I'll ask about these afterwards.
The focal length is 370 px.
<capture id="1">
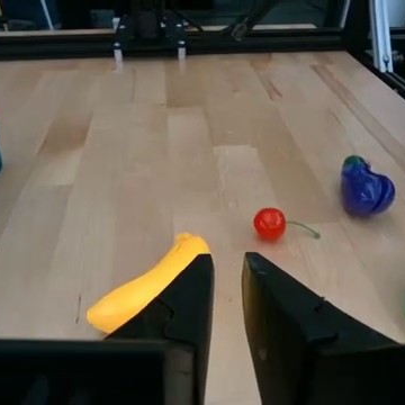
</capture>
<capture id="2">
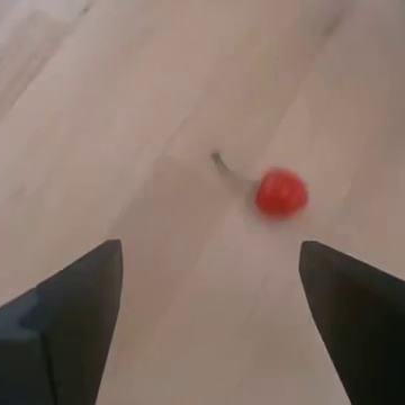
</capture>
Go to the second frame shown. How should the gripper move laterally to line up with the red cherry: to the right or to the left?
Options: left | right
right
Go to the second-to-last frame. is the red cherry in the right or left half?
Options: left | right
right
